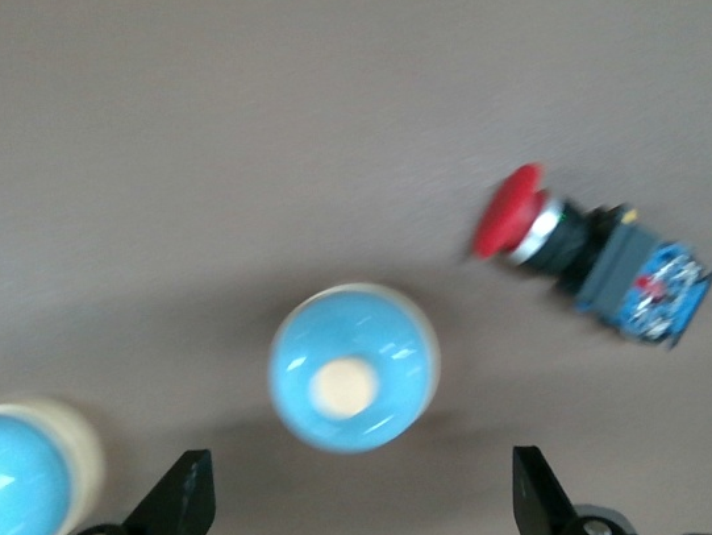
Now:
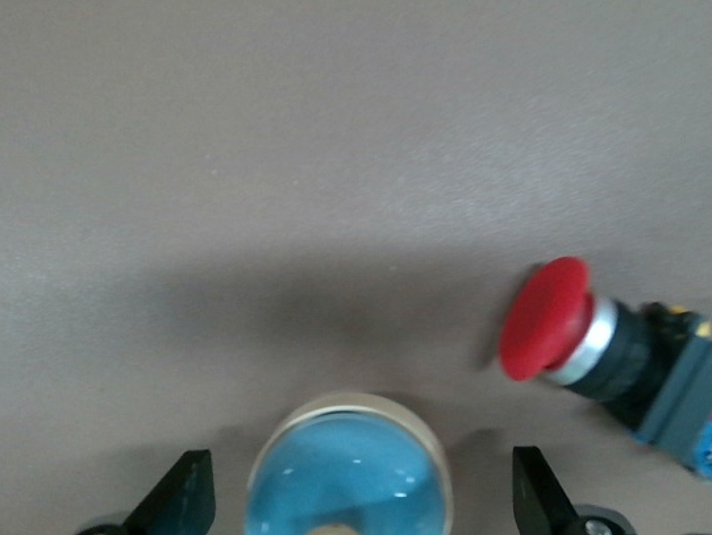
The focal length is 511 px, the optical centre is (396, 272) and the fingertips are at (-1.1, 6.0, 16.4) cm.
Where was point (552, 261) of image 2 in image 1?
[514, 172]
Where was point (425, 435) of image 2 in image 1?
[417, 312]
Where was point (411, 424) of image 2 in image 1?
[406, 303]
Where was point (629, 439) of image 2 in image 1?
[575, 319]
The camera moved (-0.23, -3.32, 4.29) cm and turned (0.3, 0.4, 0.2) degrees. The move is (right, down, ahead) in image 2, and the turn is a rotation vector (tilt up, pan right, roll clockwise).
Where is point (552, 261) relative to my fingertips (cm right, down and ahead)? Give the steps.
Same point in image 1: (514, 172)
Lens distortion: small
With the camera's turn undone = (514, 172) rotated by (-0.3, -0.4, -0.2) degrees = (510, 175)
Parallax in y = 175 - 261 = -86 px
Pixels from centre = 175 - 272 = -97 px
Depth = (focal length * move down - pixels from centre * move ahead) / parallax = (511 * (-3.32) - (-97) * 4.29) / (-86) = (-1696.52 - (-416.13)) / (-86) = -1280.39 / (-86) = 14.9 cm
Right of the camera = (x - centre x) * depth / focal length = (552 - 396) * 14.9 / 511 = 4.5 cm
Down from the camera = (y - centre y) * depth / focal length = (261 - 272) * 14.9 / 511 = -0.3 cm
From the fingertips = (right, down, depth) - fingertips = (4.5, -0.3, 14.9) - (-1.1, 6.0, 16.4) = (5.6, -6.3, -1.5) cm
Is that point where the fingertips would close? no
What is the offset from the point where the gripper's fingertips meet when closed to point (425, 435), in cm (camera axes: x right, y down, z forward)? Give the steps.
Same point in image 1: (417, 312)
Lens distortion: small
With the camera's turn undone = (417, 312) rotated by (-0.3, -0.4, -0.2) degrees = (414, 315)
Parallax in y = 315 - 435 = -120 px
Pixels from centre = 315 - 272 = 43 px
Depth = (focal length * move down - pixels from centre * move ahead) / parallax = (511 * (-3.32) - 43 * 4.29) / (-120) = (-1696.52 - 184.47) / (-120) = -1880.99 / (-120) = 15.7 cm
Right of the camera = (x - centre x) * depth / focal length = (425 - 396) * 15.7 / 511 = 0.9 cm
Down from the camera = (y - centre y) * depth / focal length = (435 - 272) * 15.7 / 511 = 5.0 cm
From the fingertips = (right, down, depth) - fingertips = (0.9, 5.0, 15.7) - (-1.1, 6.0, 16.4) = (2.0, -1.0, -0.7) cm
Is that point where the fingertips would close? yes
